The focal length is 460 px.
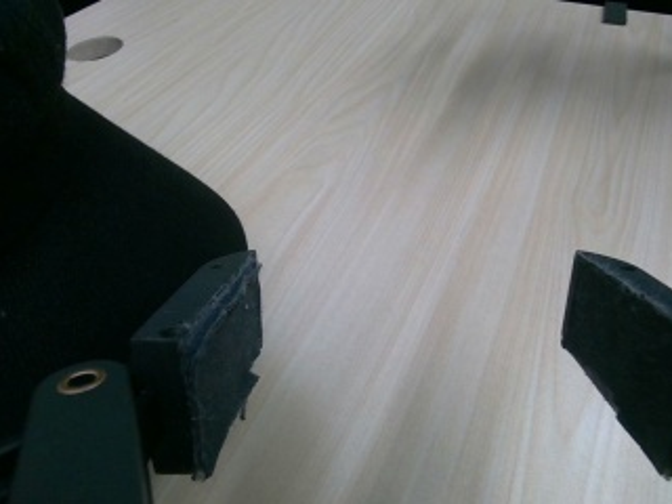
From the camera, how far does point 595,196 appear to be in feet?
0.855

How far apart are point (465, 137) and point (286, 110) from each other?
13.4 centimetres

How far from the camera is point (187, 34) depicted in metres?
0.447

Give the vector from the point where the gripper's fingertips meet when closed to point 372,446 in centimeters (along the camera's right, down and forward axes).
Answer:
(-0.4, 7.0, 6.9)

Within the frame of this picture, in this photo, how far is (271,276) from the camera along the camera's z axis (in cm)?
24.3

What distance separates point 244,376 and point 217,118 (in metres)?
0.289

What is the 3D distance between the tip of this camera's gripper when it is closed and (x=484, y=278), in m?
0.130

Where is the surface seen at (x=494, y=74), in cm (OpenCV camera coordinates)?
(12.8, -14.4, 35.8)

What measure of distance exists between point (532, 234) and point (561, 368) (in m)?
0.081

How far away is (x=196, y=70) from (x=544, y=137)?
28.9 centimetres

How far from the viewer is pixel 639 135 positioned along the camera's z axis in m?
0.294

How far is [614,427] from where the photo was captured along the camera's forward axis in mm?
175

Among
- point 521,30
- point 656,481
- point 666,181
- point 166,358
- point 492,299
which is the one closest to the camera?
point 166,358

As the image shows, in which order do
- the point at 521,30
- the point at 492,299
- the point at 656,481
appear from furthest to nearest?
1. the point at 521,30
2. the point at 492,299
3. the point at 656,481

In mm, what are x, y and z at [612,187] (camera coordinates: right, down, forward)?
(168, -39, 264)

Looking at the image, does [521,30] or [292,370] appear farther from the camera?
[521,30]

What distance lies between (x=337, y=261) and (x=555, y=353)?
0.117m

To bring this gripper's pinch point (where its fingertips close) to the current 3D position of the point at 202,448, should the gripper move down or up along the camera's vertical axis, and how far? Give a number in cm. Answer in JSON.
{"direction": "down", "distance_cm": 2.3}

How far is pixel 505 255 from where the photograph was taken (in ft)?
0.780

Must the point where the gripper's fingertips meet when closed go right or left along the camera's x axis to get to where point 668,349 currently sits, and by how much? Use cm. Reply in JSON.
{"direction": "right", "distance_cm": 3.4}

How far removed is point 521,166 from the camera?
0.283 metres

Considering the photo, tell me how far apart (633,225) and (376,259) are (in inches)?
5.76

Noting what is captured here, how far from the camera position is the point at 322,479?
6.90 inches

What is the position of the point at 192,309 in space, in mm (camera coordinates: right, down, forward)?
(-23, 9, 76)

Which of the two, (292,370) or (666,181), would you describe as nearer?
(292,370)

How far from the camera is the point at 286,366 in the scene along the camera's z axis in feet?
0.683
